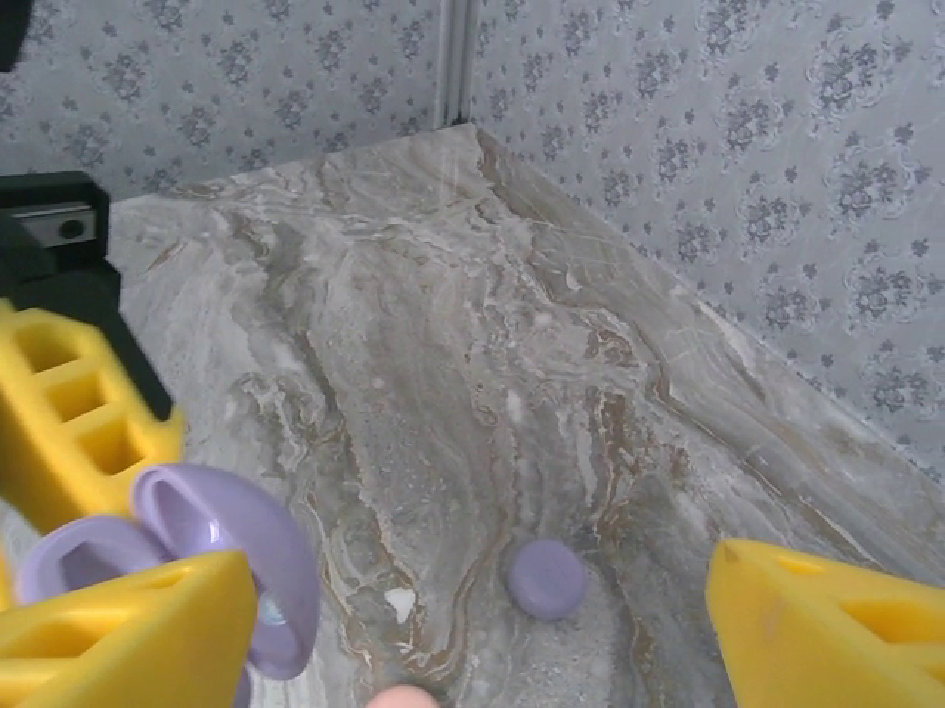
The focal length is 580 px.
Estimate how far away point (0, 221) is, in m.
0.137
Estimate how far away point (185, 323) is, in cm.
49.9
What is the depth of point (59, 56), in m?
0.550
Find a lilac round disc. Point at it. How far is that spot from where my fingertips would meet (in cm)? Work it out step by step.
Where the fingertips would meet: pixel (481, 572), depth ~ 9.4 cm
Lilac round disc: pixel (547, 574), depth ~ 36.4 cm
Forward = object depth - fingertip depth = 36.4 - 9.4 = 27.0 cm
Right of the fingertips ~ 4.4 cm
Down from the fingertips ~ 10.4 cm
Distance = sqrt(forward**2 + right**2 + down**2) = sqrt(27.0**2 + 4.4**2 + 10.4**2) = 29.3 cm
